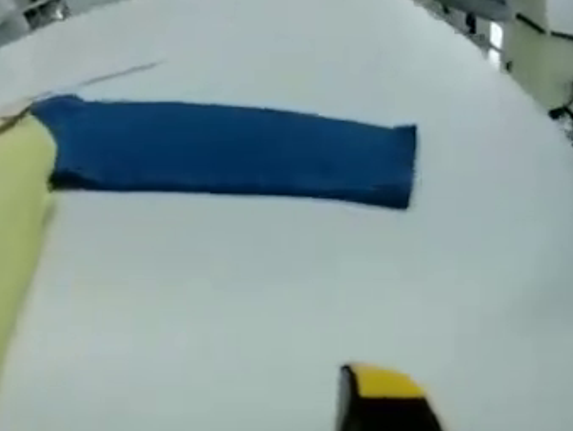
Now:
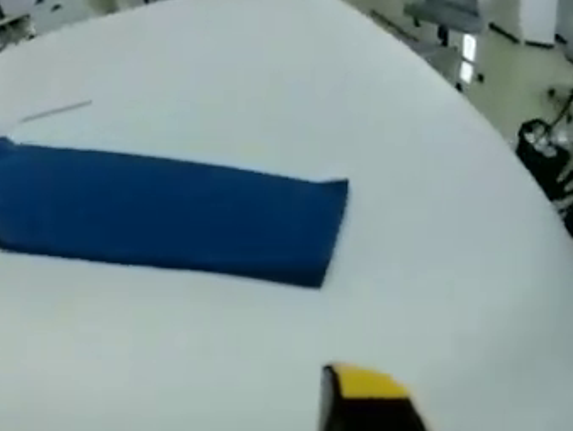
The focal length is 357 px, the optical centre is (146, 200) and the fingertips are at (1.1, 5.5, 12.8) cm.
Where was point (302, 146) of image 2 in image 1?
[366, 101]
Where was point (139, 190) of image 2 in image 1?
[226, 132]
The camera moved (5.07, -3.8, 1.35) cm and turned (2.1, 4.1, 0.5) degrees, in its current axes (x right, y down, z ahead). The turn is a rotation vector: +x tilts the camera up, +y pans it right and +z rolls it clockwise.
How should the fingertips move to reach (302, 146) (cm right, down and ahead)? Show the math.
Same point in image 1: (366, 101)
Lens distortion: too large to triangulate
Estimated depth: about 27.3 cm
Right of the camera: about 12.9 cm
Down from the camera: about -4.4 cm
Offset = (right, down, depth) - fingertips = (12.9, -4.4, 27.3) - (1.1, 5.5, 12.8) = (11.8, -9.9, 14.5) cm
Would the fingertips close on that exact spot? no
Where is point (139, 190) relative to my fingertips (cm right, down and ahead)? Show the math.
Same point in image 1: (226, 132)
Lens distortion: small
Without the rotation = (226, 132) rotated by (-2.1, -4.1, -0.5) degrees = (199, 146)
Shift in x = 199 - 139 = 60 px
Pixels from centre = 199 - 146 = 53 px
Depth = (focal length * move right - pixels from centre * move ahead) / shift = (357 * 5.07 - 53 * 1.35) / 60 = (1809.99 - 71.55) / 60 = 1738.44 / 60 = 29.0 cm
Right of the camera = (x - centre x) * depth / focal length = (139 - 146) * 29.0 / 357 = -0.6 cm
Down from the camera = (y - centre y) * depth / focal length = (190 - 200) * 29.0 / 357 = -0.8 cm
Offset = (right, down, depth) - fingertips = (-0.6, -0.8, 29.0) - (1.1, 5.5, 12.8) = (-1.7, -6.3, 16.2) cm
Would the fingertips close on that exact spot? no
